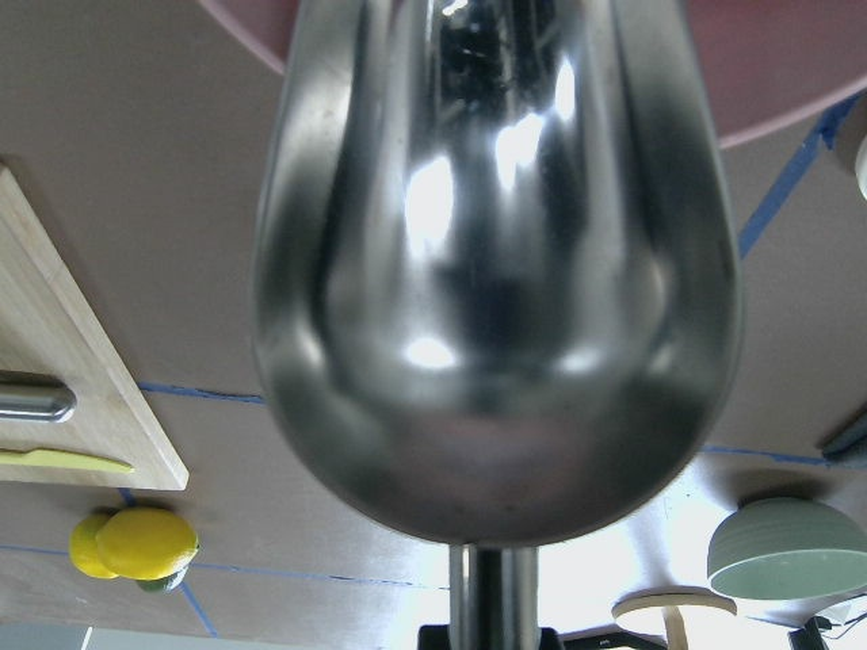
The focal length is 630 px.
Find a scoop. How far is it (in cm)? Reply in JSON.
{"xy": [497, 285], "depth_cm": 9.2}
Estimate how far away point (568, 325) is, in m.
0.093
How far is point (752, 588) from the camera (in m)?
0.567
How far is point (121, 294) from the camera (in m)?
0.360
